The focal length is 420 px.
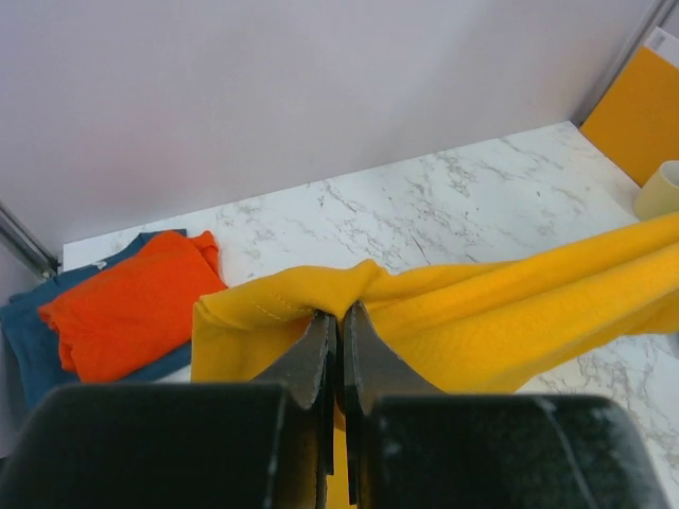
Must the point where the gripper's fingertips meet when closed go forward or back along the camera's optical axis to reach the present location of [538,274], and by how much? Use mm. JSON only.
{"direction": "forward", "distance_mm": 31}

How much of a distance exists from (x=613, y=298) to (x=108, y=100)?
614 mm

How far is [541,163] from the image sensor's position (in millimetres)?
886

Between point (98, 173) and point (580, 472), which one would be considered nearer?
point (580, 472)

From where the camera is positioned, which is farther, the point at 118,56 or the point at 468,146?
the point at 468,146

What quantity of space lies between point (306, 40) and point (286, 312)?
1.829 feet

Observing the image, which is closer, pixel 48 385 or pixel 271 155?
pixel 48 385

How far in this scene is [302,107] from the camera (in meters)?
0.675

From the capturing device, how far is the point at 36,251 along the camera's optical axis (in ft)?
2.226

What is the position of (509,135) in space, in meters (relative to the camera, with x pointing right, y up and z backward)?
(0.372, 0.274, -0.936)

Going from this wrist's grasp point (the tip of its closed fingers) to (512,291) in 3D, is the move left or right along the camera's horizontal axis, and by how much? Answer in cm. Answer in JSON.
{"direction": "right", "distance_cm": 7.2}

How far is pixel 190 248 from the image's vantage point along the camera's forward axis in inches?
25.25

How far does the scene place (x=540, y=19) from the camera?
2.342 ft

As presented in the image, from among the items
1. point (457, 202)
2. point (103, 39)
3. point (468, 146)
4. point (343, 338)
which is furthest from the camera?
point (468, 146)

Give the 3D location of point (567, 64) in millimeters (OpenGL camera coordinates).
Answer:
(446, 387, -828)

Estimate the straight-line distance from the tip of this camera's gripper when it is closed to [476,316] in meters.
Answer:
0.054

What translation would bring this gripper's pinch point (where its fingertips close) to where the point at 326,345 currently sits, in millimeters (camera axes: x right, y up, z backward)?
(-3, -2, 51)

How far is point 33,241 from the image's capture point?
0.673m

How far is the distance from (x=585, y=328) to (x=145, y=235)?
69.4 cm

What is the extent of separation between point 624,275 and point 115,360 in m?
0.570

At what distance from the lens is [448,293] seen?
0.538ft

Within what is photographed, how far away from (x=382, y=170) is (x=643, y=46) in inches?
21.82

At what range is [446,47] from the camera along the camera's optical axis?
0.686 metres

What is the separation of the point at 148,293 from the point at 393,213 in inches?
17.35

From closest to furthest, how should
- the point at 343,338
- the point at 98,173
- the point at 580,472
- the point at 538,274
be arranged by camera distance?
the point at 580,472
the point at 343,338
the point at 538,274
the point at 98,173

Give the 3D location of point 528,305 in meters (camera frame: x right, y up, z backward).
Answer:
(0.072, -0.020, -0.164)

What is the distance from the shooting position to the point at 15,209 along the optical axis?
621mm
